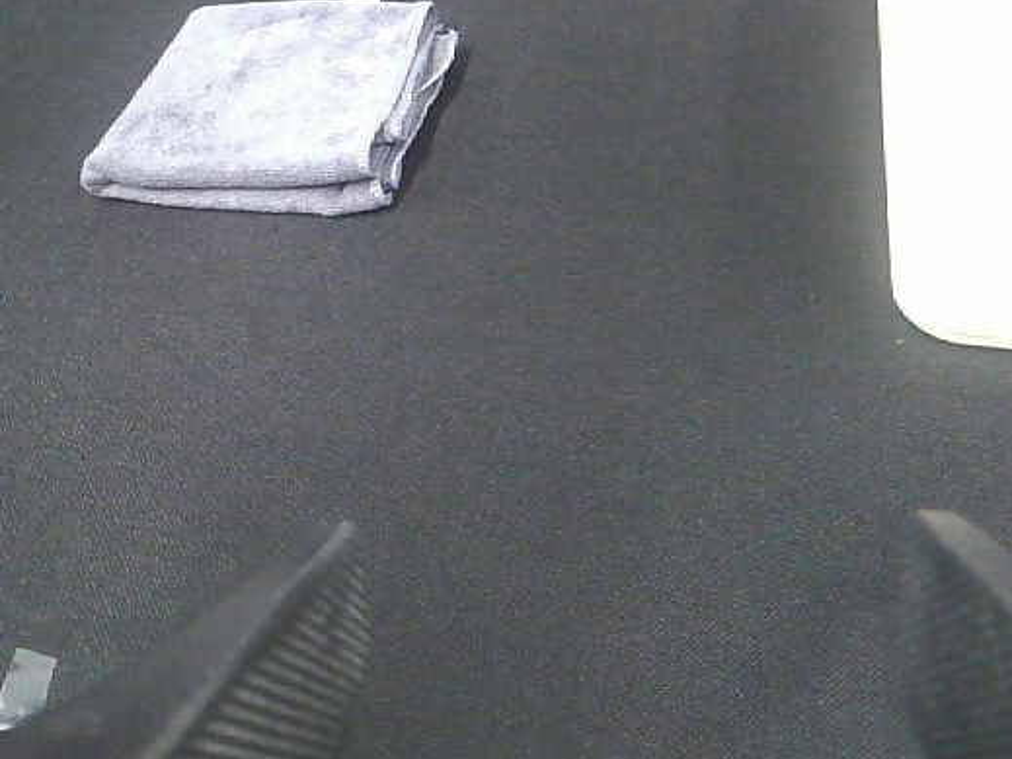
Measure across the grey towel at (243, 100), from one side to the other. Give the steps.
Physical size ≈ 16.3 cm
Edges: (136, 94), (426, 111)
Size in the image = √((426 − 136)² + (111 − 94)²) = 290 px
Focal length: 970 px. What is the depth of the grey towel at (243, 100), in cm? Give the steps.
Depth = focal length × physical size / size in the image = 970 × 16.3 / 290 = 54.5 cm
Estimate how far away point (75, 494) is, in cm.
41.7
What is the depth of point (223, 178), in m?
0.52
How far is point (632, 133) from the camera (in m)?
0.56
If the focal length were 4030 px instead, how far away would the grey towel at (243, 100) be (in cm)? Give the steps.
Depth = focal length × physical size / size in the image = 4030 × 16.3 / 290 = 226.5 cm
